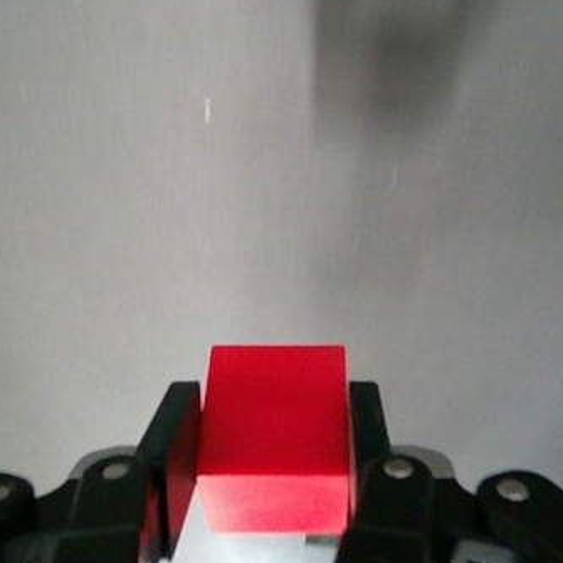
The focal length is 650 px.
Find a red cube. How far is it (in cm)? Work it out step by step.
Location: (276, 436)
Edges: (273, 532), (276, 346)
Span in the image = √((276 - 273)² + (532 - 346)²) = 186 px
Actual span ≈ 4.5 cm
Depth = focal length × actual span / span in the image = 650 × 4.5 / 186 = 15.7 cm
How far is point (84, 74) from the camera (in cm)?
21.6
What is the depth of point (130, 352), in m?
0.318
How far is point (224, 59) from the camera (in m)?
0.208
